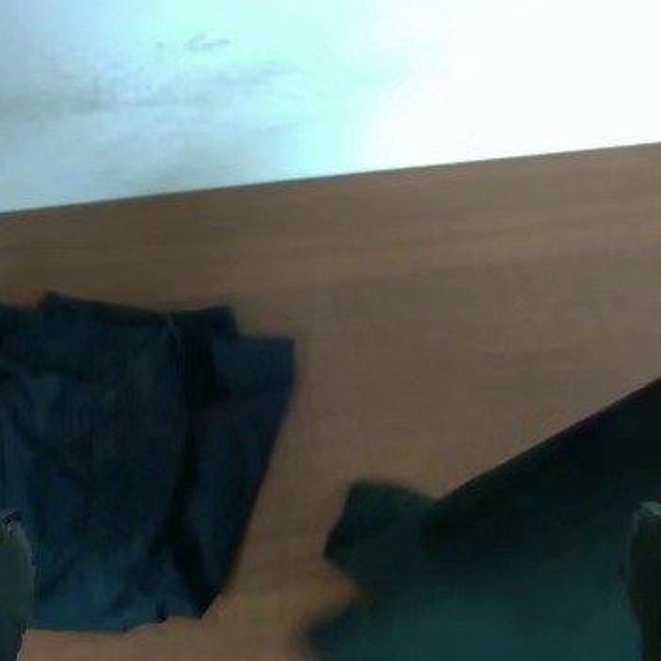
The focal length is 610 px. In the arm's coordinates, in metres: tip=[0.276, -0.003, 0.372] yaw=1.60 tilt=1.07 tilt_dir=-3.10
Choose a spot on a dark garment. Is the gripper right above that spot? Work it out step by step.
Dark garment: at (95, 422)
Going straight down, the gripper lands: below the picture
Offset right in the picture ~ -0.194 m
Offset up in the picture ~ 0.184 m
Picture right, in the arm's axes = (cos(yaw), sin(yaw)) = (cos(1.60), sin(1.60)) = (-0.029, 1.000)
Picture up, in the arm's axes = (-sin(yaw), cos(yaw)) = (-1.000, -0.029)
Move = offset right * picture right + offset up * picture up = -0.194 * (-0.029, 1.000) + 0.184 * (-1.000, -0.029) = (-0.178, -0.199) m
Target = tip + move = (0.276, -0.003) + (-0.178, -0.199) = (0.098, -0.202) m
Length of the move = sqrt((-0.178)**2 + (-0.199)**2) = 0.267 m
Lined up (within 0.02 m)? 0.267 >= 0.02, so no
